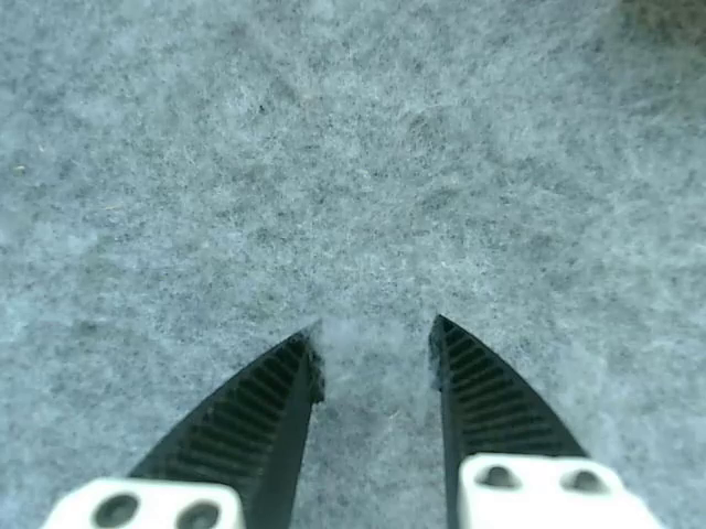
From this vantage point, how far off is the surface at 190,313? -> 13.4 cm
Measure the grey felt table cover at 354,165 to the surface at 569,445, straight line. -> 8.3 cm
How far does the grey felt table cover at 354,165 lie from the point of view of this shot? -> 13.3 cm
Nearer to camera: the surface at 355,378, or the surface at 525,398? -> The surface at 525,398
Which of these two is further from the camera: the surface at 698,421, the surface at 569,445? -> The surface at 698,421
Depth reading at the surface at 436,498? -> 12.9 cm
